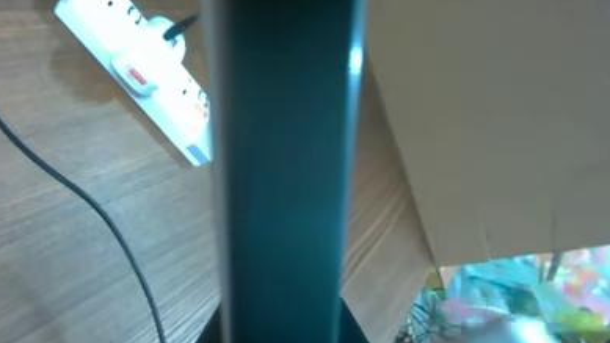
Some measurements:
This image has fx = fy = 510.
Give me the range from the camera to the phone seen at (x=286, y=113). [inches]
about 1.8 in

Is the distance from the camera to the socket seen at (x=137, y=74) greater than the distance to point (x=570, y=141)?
no

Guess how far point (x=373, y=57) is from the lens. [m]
about 0.936 m

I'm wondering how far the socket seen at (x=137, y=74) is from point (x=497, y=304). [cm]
about 233.8 cm

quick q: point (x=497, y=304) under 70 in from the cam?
no

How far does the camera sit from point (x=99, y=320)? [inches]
about 15.9 in

